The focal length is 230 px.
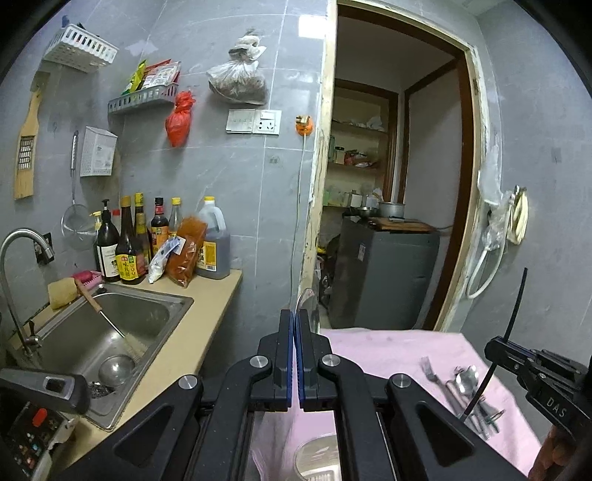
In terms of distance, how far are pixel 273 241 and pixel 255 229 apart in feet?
0.24

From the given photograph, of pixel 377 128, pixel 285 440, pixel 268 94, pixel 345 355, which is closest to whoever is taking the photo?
pixel 285 440

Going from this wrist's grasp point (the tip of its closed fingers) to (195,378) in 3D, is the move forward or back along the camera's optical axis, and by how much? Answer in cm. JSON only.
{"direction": "back", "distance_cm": 6.4}

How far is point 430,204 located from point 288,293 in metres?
1.17

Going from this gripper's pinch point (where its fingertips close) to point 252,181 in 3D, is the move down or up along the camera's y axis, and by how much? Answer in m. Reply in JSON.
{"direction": "up", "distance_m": 0.276}

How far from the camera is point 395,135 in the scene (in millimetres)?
1654

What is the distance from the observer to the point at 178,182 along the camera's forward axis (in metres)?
0.67

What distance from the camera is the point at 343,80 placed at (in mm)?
1533

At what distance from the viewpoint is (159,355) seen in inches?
13.55

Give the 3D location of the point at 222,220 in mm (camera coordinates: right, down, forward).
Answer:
(-209, -112, 650)

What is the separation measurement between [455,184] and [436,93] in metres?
0.72

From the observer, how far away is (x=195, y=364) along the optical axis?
0.35 meters

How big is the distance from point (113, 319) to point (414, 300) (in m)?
1.48

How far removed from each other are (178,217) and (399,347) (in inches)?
29.25

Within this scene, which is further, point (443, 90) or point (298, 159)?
point (443, 90)

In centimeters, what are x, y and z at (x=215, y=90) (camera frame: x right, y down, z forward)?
(-22.8, -49.1, 50.7)

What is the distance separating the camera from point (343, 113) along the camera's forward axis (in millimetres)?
1745

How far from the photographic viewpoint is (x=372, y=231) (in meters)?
1.12

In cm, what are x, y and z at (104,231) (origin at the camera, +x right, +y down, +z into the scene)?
(-57.0, -8.2, 51.4)

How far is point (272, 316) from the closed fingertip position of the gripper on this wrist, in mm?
733

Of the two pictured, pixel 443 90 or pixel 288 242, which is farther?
pixel 443 90

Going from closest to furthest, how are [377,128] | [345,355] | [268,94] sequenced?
[345,355] → [268,94] → [377,128]

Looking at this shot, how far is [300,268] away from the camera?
2.564ft

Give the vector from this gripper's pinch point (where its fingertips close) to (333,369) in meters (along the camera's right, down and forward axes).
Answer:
(0.015, 0.005, -0.056)

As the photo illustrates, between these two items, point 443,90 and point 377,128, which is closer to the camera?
point 443,90

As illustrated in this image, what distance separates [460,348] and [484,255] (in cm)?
44.1

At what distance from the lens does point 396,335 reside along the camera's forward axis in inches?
18.58
